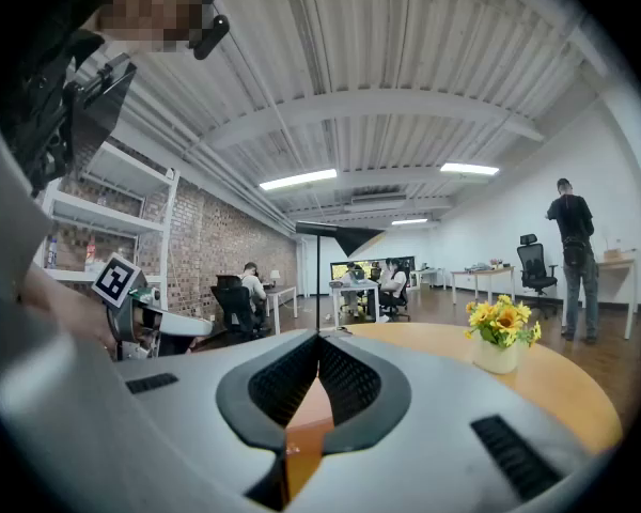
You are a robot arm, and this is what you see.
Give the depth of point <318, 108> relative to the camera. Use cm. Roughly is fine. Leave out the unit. 131
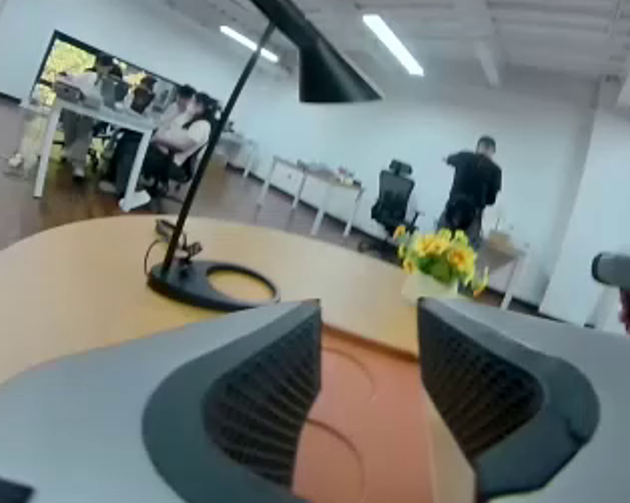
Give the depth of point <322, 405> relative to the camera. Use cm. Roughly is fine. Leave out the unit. 26
